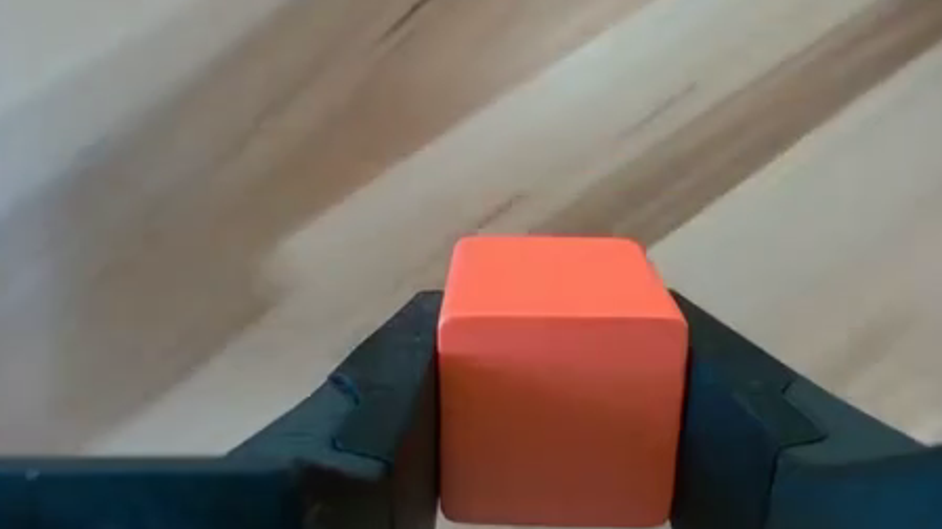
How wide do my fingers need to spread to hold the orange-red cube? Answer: 0.030 m
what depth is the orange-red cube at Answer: 0.081 m
